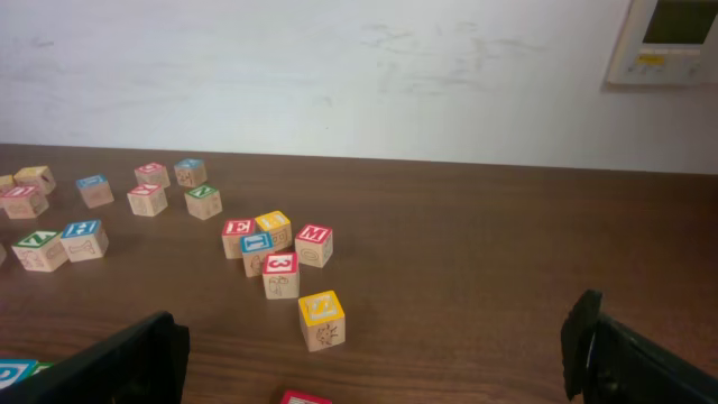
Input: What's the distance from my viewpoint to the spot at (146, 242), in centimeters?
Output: Approx. 41.0 centimeters.
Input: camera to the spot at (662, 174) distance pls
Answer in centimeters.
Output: Approx. 60.5 centimeters.
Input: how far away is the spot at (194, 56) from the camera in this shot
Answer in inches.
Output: Approx. 22.3 inches.
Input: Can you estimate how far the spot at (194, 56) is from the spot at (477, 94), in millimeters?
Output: Approx. 447 millimeters.
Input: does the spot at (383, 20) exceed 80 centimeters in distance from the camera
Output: Nope.
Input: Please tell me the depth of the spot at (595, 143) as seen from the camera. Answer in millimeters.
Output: Approx. 596 millimeters.
